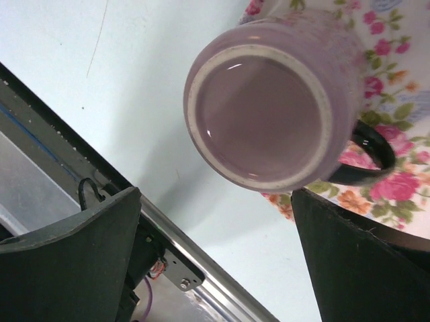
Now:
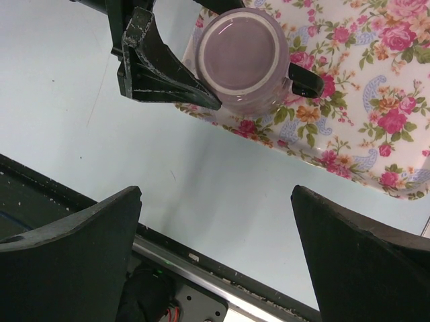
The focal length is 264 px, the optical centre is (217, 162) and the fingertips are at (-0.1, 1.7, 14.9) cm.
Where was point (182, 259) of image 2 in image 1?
[174, 233]
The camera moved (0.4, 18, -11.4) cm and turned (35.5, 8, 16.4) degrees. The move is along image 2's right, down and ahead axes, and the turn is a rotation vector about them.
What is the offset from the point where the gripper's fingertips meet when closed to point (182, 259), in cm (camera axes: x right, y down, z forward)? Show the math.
In image 1: (174, 233)
Lens distortion: small
Corrected for the turn = (174, 233) rotated by (-35.5, -8, -16.4) degrees = (168, 516)
Shift in y = 516 − 259 = 257 px
Pixels from centre = 516 − 162 = 354 px
Depth = (focal length × move down − pixels from centre × move ahead) / shift = (264 × 18 − 354 × (-11.4)) / 257 = (4752 − (-4035.6)) / 257 = 8787.6 / 257 = 34.2 cm
Right of the camera = (x − centre x) × depth / focal length = (182 − 217) × 34.2 / 264 = -4.5 cm
Down from the camera = (y − centre y) × depth / focal length = (259 − 162) × 34.2 / 264 = 12.6 cm
Offset = (right, down, depth) − fingertips = (-4.5, 12.6, 34.2) − (-0.1, 1.7, 14.9) = (-4.4, 10.9, 19.3) cm
If I closed now, would that point be between the fingertips? no
